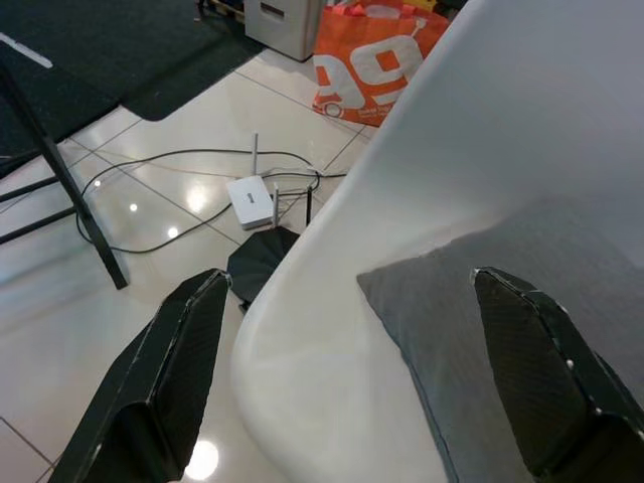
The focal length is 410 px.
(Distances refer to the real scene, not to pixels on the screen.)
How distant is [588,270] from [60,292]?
37.84 inches

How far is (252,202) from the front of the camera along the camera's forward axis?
1.011m

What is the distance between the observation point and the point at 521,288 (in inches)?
3.72

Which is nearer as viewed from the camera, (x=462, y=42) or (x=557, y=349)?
(x=557, y=349)

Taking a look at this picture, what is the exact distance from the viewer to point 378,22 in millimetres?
1017

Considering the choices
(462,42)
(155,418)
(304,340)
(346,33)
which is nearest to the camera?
(155,418)

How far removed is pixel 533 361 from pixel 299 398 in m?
0.388

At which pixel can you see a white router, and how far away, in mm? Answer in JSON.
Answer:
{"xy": [253, 201], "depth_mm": 1013}

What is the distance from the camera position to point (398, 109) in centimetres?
44.4

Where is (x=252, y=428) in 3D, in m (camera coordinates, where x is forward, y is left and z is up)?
(0.423, 0.075, -0.197)

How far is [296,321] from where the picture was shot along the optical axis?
46.8cm

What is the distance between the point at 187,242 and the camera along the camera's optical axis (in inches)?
38.25

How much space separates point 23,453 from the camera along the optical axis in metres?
0.737

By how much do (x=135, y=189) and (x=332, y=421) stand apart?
84.6 centimetres

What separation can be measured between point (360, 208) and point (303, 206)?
0.586 m

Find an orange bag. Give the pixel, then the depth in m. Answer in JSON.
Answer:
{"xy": [372, 55], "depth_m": 1.058}

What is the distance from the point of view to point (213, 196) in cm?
104.9

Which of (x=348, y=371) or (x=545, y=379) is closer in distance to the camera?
(x=545, y=379)

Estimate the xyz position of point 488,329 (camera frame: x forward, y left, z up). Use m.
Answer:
(0.105, -0.042, -0.023)
